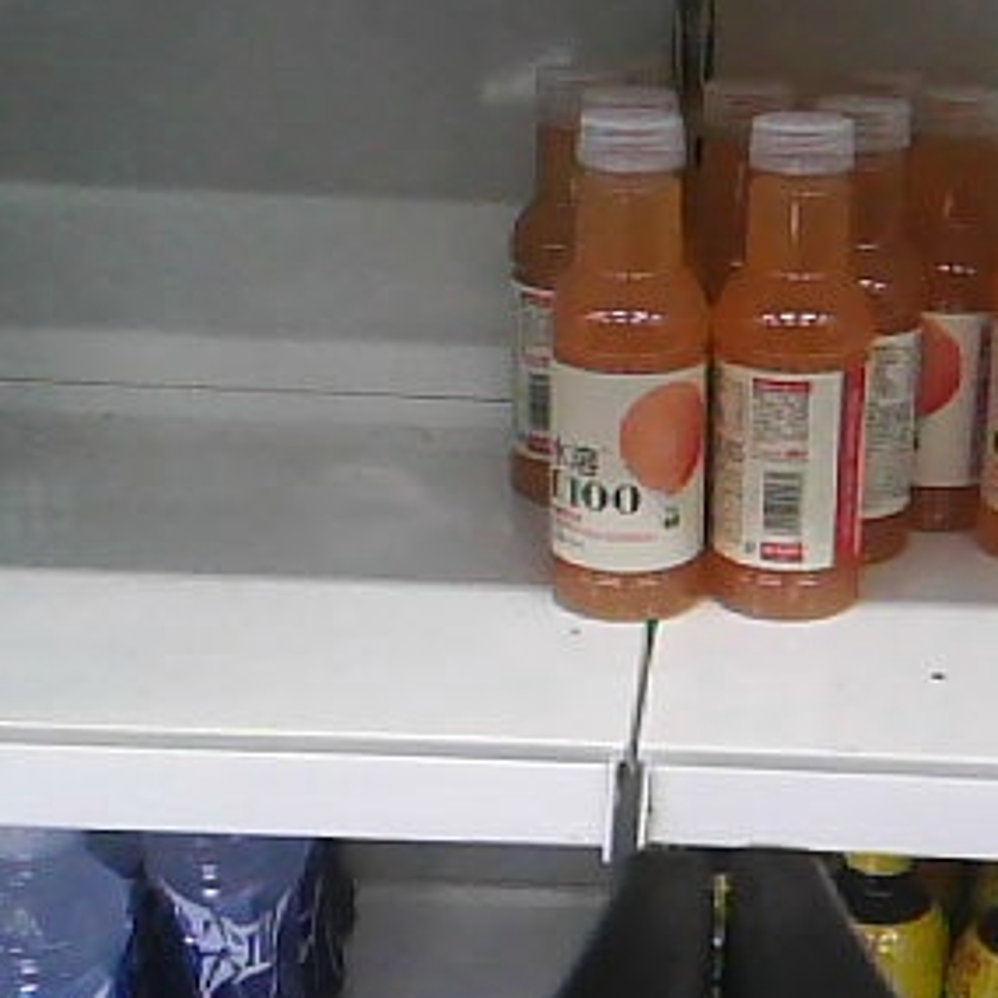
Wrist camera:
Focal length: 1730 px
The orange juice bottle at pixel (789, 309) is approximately 5.7 cm in width.
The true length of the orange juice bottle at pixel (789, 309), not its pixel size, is 19.6 cm.
